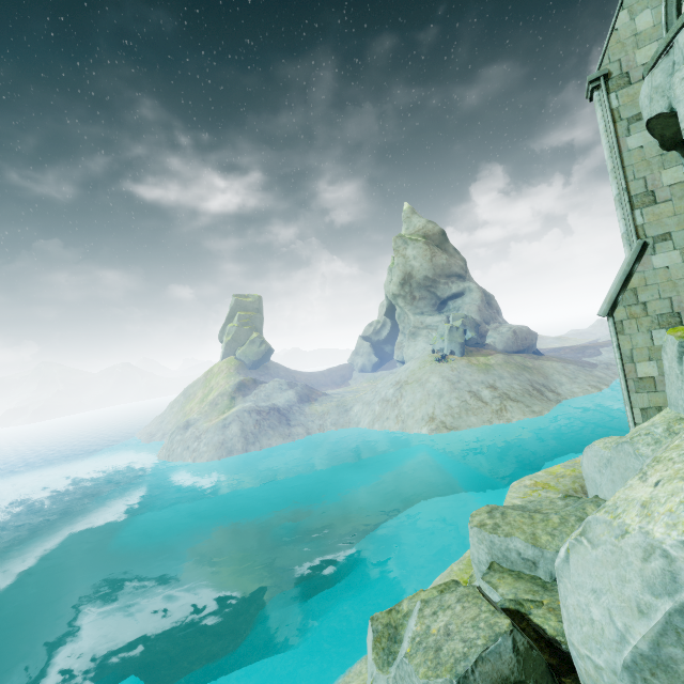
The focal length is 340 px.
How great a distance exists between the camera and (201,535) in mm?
30656

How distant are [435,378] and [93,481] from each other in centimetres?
5500

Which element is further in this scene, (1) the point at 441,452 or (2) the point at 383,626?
(1) the point at 441,452

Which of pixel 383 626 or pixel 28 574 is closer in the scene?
pixel 383 626

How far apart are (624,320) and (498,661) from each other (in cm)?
904

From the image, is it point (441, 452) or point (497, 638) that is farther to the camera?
point (441, 452)

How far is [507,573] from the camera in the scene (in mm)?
7207

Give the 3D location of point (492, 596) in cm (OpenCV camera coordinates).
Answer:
(302, 512, 687)

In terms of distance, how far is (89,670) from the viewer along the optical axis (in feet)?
63.6

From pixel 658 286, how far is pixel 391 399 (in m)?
32.8

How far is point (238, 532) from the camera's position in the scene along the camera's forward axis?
98.5 feet

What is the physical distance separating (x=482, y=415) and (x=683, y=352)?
28476 mm

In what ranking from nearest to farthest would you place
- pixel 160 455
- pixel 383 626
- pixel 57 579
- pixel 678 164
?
pixel 383 626, pixel 678 164, pixel 57 579, pixel 160 455

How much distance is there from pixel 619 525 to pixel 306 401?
48.2 metres

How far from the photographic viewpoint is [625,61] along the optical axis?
9180 millimetres

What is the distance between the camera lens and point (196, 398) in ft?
209

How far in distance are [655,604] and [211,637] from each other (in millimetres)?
27847

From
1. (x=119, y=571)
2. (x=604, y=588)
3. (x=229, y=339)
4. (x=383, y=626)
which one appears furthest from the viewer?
(x=229, y=339)

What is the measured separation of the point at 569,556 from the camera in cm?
252

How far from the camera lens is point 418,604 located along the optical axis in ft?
20.3

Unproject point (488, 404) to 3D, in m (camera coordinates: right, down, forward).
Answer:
(15.01, 6.39, 34.94)

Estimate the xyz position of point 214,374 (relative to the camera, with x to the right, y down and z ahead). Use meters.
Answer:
(-24.65, 6.29, 66.00)

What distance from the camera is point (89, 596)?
2822 cm
